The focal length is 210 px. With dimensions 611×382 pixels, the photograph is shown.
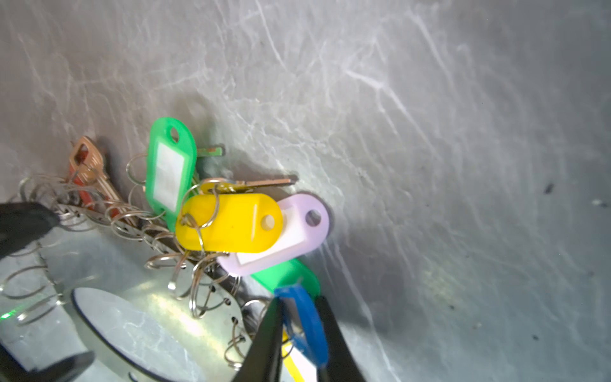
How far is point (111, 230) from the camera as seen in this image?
12.7 cm

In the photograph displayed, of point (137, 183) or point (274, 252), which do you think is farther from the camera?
point (137, 183)

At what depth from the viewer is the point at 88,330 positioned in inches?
6.04

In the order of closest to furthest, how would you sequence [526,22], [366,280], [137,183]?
[526,22] < [366,280] < [137,183]

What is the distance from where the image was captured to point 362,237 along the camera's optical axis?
87 mm

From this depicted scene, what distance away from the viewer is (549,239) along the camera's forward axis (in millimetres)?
70

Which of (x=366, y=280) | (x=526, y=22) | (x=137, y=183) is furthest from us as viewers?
(x=137, y=183)

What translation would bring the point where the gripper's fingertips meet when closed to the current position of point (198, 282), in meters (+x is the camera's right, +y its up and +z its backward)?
(-0.048, 0.005, -0.012)

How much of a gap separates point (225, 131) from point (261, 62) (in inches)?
1.21

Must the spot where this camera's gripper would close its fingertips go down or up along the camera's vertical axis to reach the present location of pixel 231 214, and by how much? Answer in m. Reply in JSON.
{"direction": "up", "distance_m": 0.040}

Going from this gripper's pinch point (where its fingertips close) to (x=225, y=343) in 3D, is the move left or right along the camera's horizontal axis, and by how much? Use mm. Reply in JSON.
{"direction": "left", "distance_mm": 39}

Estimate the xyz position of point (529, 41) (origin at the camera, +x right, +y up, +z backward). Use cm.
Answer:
(6.8, 3.9, -6.3)

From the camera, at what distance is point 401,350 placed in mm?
91

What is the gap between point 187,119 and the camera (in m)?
0.099

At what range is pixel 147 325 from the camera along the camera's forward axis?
134mm

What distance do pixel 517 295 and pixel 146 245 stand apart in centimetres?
16.9

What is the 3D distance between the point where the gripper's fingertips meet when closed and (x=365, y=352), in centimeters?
3.7

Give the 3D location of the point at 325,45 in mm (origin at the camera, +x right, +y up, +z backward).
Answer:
(10, 47, -78)

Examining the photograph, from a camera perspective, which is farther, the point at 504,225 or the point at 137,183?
the point at 137,183

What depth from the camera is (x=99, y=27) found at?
0.340ft

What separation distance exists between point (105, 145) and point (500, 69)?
0.575 feet

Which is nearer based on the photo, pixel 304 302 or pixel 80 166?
pixel 304 302

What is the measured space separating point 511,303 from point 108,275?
0.205 metres

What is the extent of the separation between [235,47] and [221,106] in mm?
23

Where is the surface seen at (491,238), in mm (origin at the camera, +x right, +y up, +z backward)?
(67, -17, -74)

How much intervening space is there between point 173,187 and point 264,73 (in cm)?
6.1

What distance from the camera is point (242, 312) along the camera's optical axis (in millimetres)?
111
